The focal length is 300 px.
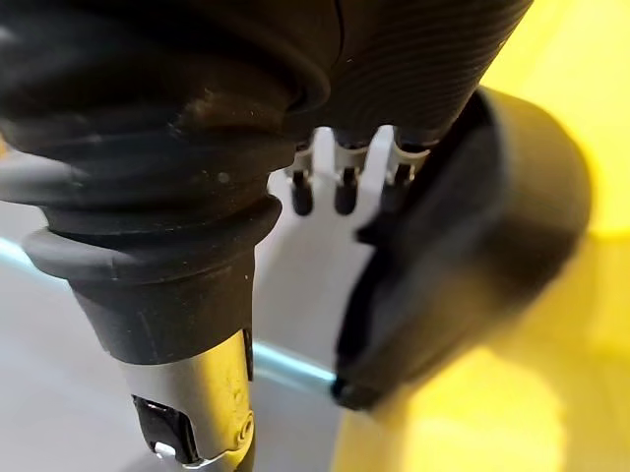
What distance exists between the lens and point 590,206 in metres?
0.122

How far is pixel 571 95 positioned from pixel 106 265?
185 mm

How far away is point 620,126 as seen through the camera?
0.374ft

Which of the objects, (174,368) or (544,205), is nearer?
(174,368)

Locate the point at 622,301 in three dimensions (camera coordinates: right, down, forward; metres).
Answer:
(0.117, 0.020, 0.108)

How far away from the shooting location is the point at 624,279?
0.109 meters

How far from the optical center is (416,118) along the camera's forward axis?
0.091 meters

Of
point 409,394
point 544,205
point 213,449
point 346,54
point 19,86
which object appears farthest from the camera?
point 409,394

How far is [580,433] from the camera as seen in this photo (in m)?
0.109

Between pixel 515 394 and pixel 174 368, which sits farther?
pixel 515 394

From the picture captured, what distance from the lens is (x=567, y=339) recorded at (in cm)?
11.9

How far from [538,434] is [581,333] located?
0.043 m

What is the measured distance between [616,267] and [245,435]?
14.8 cm

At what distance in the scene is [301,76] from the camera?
0.056 metres

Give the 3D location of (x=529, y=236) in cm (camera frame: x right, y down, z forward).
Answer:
(9.4, -0.5, 12.6)

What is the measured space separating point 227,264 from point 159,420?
0.165 ft

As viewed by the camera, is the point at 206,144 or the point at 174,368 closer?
the point at 206,144

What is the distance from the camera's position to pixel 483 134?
14.0cm

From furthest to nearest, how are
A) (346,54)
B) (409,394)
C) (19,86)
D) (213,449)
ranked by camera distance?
(409,394), (213,449), (346,54), (19,86)

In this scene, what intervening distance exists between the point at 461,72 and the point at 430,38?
1.5 centimetres

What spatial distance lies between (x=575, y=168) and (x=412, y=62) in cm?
11.1

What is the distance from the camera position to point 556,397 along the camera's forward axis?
0.383 ft

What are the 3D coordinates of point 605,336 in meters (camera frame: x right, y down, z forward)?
(0.113, 0.034, 0.110)
